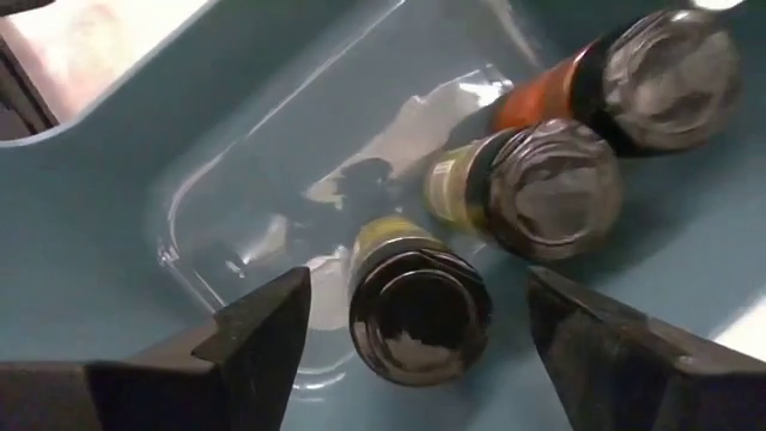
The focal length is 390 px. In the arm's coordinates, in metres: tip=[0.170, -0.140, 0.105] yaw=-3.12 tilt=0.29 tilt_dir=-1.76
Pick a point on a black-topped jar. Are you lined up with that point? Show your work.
Black-topped jar: pixel (421, 303)
Going straight down, the gripper lands at: (421, 286)
Offset right in the picture ≈ 0.000 m
Offset up in the picture ≈ -0.005 m
Picture right, in the arm's axes = (cos(yaw), sin(yaw)) = (cos(-3.12), sin(-3.12)) = (-1.000, -0.022)
Picture up, in the arm's axes = (-sin(yaw), cos(yaw)) = (0.022, -1.000)
Move = offset right × picture right + offset up × picture up = 0.000 × (-1.000, -0.022) + (-0.005) × (0.022, -1.000) = (0.000, 0.005) m
Goal = tip + move = (0.170, -0.140) + (0.000, 0.005) = (0.170, -0.135) m
Distance to move = √(0.000² + 0.005²) = 0.005 m
Lined up (within 0.02 m)? 0.005 < 0.02, so yes
